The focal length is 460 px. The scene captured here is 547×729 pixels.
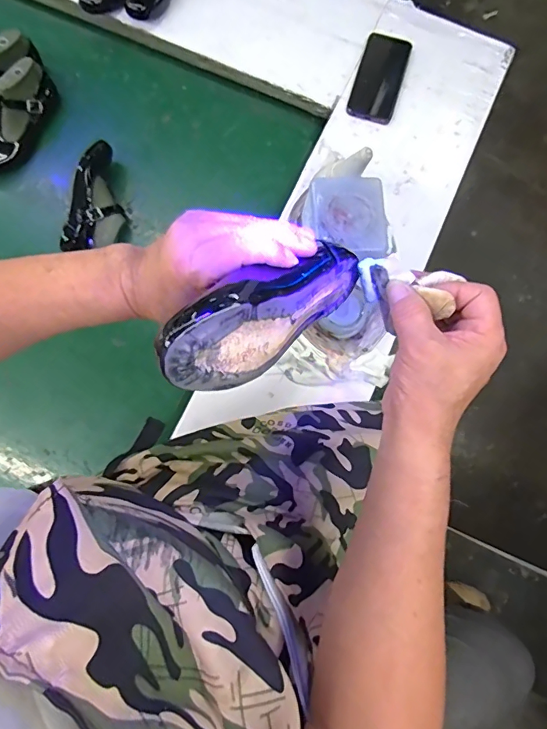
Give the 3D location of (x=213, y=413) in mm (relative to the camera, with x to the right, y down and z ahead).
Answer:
(-91, 73, 693)

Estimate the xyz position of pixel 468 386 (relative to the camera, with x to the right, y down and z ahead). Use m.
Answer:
(0.137, 0.016, 0.323)

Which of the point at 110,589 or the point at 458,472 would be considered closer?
the point at 110,589

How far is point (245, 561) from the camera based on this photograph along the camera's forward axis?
44.8 centimetres

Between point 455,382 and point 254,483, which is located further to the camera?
point 254,483

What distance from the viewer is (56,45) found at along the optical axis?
855 millimetres

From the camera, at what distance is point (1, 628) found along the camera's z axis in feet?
0.599

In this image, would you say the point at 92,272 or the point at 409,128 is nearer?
the point at 92,272

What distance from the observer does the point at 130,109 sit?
832 millimetres

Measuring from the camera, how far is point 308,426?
22.48 inches

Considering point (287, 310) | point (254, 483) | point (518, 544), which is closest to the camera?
point (287, 310)

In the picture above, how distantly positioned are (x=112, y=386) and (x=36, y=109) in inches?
19.90

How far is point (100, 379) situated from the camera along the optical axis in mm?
751

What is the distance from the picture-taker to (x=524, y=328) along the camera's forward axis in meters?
1.504

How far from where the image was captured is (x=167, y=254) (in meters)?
0.330

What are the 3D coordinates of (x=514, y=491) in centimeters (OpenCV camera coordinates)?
(71.0, 37.4, 135.3)

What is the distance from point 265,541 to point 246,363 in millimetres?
223

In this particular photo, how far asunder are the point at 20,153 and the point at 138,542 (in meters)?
0.783

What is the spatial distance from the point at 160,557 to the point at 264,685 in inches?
4.05

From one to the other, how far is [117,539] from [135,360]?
468mm

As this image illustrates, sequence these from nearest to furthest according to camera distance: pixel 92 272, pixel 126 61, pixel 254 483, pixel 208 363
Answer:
pixel 208 363 < pixel 92 272 < pixel 254 483 < pixel 126 61

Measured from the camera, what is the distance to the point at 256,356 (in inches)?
12.45

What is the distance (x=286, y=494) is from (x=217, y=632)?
22.7cm
